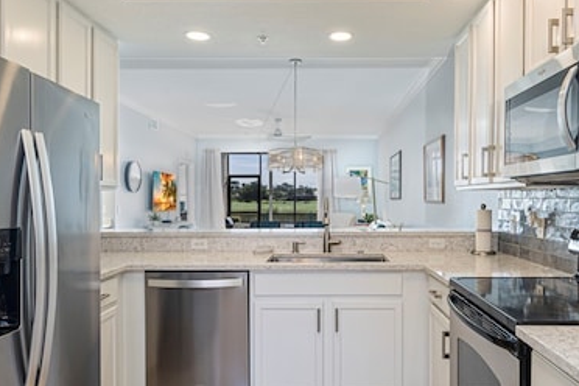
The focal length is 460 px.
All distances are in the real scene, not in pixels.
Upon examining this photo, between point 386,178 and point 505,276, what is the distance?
6.57m

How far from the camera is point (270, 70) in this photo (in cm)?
478

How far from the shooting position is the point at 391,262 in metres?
2.68

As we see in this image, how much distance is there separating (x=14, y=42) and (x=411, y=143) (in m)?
4.51

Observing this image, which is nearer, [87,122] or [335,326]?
[87,122]

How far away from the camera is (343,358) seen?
2.61 meters

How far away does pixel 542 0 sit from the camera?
5.76ft

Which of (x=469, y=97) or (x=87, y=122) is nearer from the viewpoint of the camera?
(x=87, y=122)

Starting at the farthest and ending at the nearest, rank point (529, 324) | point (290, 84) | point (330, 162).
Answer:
point (330, 162)
point (290, 84)
point (529, 324)

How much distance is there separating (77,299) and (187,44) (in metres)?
1.88

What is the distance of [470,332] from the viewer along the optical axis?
1.66 m

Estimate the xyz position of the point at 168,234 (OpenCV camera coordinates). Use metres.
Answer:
(-0.81, 0.29, 3.17)

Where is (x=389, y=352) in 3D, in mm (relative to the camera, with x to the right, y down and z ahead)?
(584, 925, 2590)

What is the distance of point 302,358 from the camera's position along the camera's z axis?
2.63 meters

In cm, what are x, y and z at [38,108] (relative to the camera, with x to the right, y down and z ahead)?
(-82, -28, 157)

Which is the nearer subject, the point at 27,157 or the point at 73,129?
the point at 27,157

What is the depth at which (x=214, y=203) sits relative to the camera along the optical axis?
9.77 meters

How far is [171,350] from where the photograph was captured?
267cm

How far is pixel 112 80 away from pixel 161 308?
1495 mm

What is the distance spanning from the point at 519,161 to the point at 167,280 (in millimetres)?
1950

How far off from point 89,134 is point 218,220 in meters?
8.03

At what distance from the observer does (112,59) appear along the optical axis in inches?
119

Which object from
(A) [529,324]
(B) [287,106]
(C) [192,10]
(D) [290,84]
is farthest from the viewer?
(B) [287,106]
